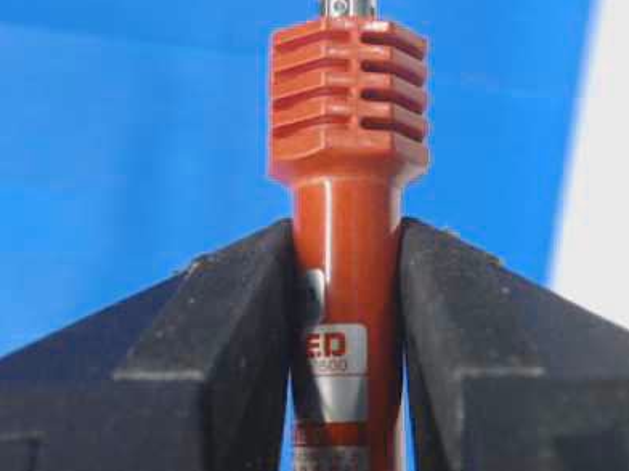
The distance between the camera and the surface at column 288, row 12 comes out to 26.3 cm.
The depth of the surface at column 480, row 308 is 10.4 cm.
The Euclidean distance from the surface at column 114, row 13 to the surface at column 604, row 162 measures 12.9 cm.
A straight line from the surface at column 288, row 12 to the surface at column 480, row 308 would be 17.3 cm long.
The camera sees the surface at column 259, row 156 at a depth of 26.4 cm.
